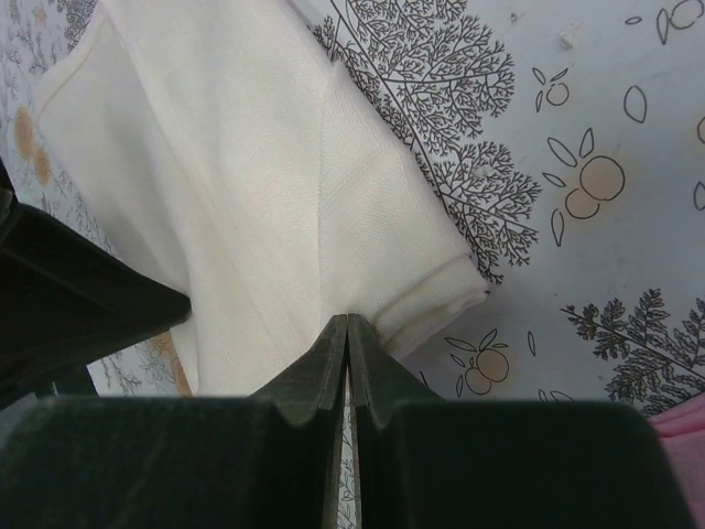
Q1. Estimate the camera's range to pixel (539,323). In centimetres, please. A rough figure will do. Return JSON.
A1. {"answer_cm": 12}

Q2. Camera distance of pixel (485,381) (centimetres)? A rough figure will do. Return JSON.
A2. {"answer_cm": 13}

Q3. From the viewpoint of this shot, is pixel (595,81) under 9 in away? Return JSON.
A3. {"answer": true}

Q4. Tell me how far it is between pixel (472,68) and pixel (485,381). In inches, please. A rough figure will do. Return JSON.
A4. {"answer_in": 4}

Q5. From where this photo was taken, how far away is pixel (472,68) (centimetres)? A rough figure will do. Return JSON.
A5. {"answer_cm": 12}

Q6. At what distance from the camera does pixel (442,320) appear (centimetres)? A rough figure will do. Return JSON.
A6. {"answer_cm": 13}

